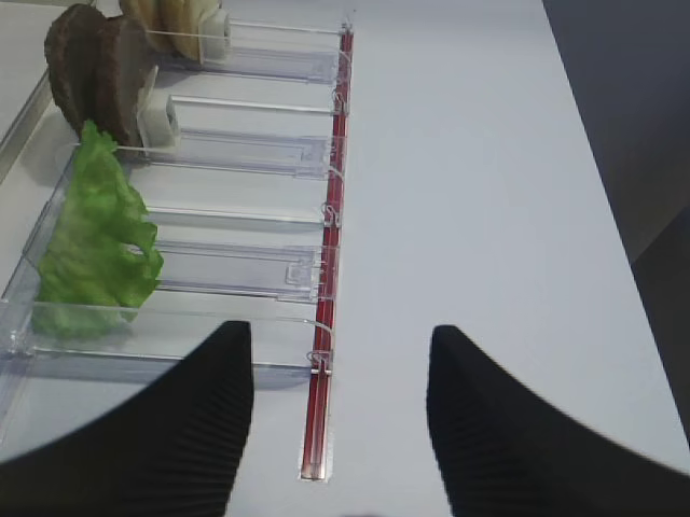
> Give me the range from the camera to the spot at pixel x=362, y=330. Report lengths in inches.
The depth is 12.3 in.
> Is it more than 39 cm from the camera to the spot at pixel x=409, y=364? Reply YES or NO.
NO.
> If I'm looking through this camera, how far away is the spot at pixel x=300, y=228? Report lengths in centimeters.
The depth is 35.5 cm.
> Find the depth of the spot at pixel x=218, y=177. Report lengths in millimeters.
The spot at pixel x=218, y=177 sits about 378 mm away.
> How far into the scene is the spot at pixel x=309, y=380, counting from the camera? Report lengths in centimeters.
Approximately 29.2 cm.
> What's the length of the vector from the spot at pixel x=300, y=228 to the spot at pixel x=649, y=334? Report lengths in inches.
About 9.0 in apart.
